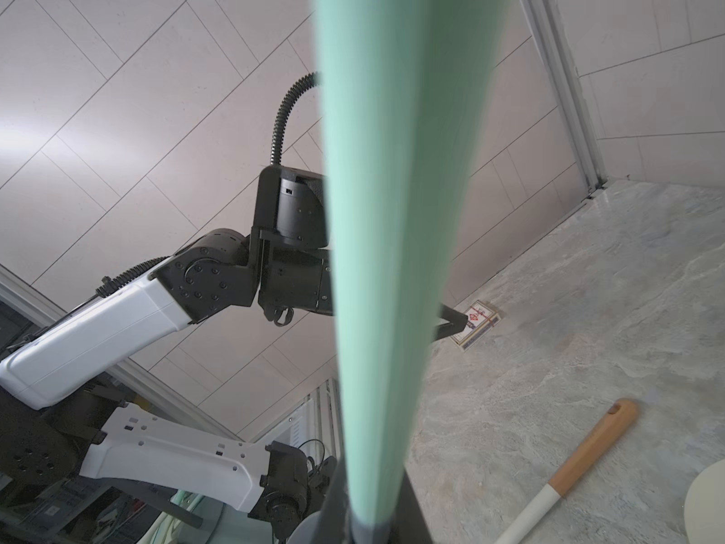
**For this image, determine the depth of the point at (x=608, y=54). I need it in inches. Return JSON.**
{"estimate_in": 20.2}

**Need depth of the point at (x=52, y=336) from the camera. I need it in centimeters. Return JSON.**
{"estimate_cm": 28.1}

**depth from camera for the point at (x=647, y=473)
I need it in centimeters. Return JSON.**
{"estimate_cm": 28.8}

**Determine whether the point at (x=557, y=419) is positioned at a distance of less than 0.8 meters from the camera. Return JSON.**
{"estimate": true}

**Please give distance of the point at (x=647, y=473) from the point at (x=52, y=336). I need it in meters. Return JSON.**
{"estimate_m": 0.582}

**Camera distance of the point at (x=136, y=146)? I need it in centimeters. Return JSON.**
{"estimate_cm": 57.5}

